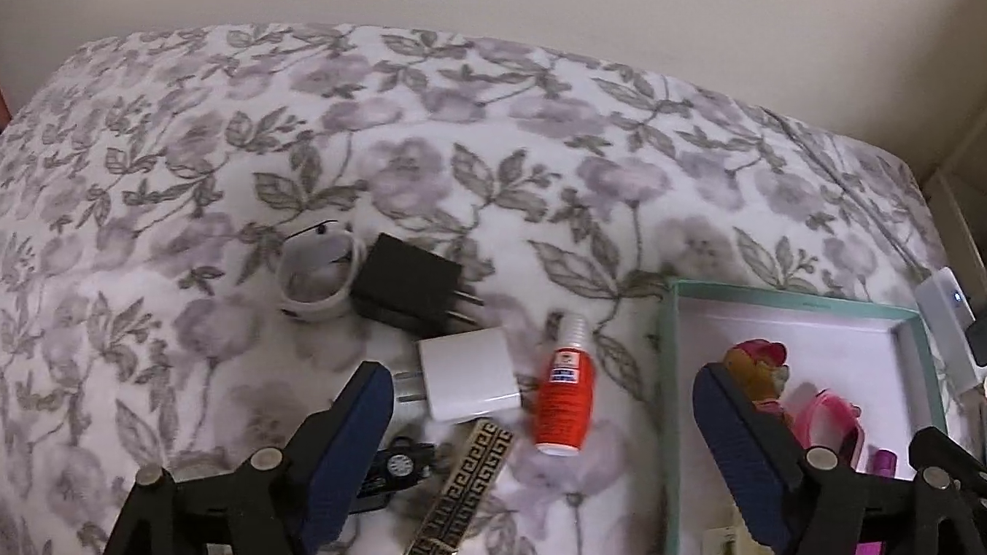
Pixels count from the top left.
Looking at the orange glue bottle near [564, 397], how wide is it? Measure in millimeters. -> About 29 mm across.
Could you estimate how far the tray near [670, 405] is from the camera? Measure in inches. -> That's 8.3 in.
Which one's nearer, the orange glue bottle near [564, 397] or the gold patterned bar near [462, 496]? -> Should be the gold patterned bar.
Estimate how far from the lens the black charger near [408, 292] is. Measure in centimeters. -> 22.0 cm or so.
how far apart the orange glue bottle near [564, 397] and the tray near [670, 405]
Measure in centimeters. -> Just about 5.5 cm.
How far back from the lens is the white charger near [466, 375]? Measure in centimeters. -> Close to 20.1 cm.
